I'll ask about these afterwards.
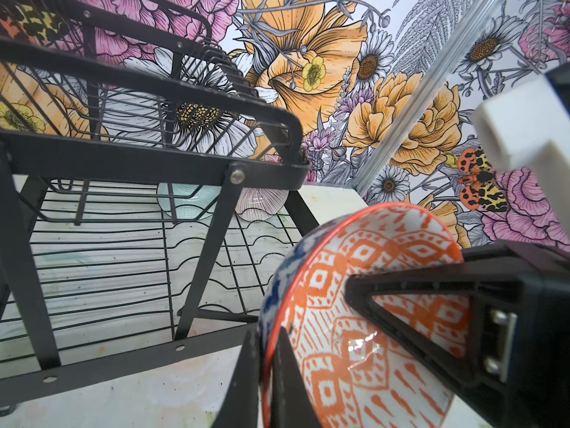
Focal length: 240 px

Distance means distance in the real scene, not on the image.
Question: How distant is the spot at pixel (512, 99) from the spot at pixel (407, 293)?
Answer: Roughly 94mm

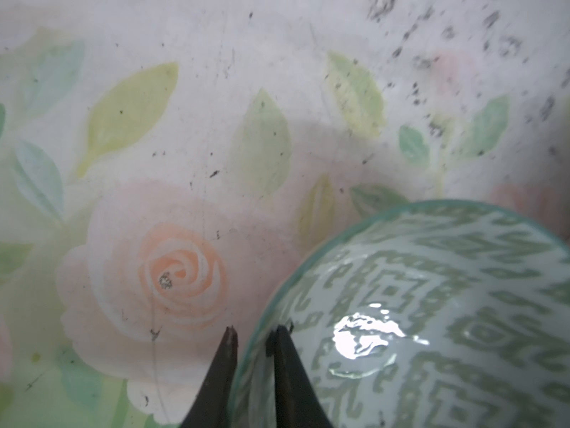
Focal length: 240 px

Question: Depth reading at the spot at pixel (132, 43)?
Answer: Roughly 102mm

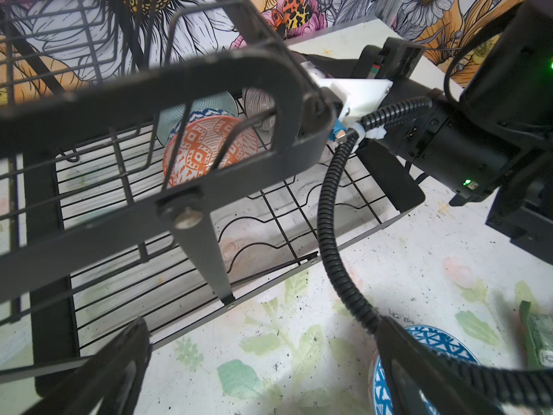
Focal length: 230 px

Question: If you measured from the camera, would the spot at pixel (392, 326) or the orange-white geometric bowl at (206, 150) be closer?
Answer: The spot at pixel (392, 326)

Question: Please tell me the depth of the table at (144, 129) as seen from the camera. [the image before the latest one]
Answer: Roughly 105mm

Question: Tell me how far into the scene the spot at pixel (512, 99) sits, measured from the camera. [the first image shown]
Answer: Roughly 105mm

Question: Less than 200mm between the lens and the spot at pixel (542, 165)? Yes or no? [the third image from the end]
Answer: Yes

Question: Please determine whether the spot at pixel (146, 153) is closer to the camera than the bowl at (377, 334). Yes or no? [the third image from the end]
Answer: Yes

